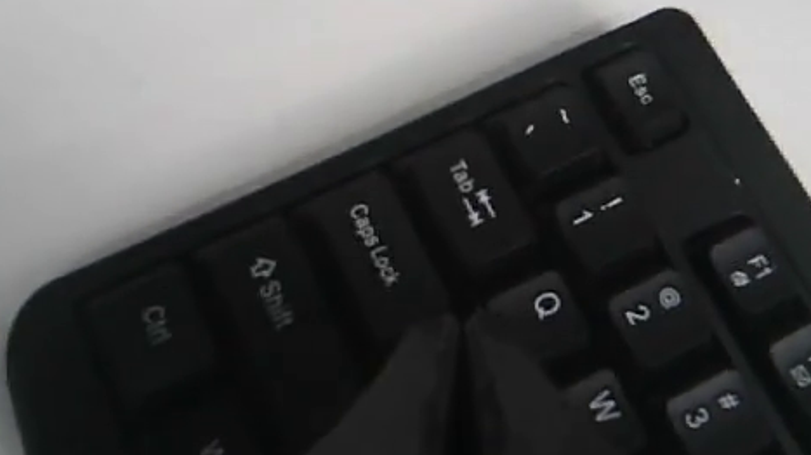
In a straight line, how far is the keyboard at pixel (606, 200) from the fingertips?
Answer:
About 52 mm from the keyboard at pixel (606, 200).
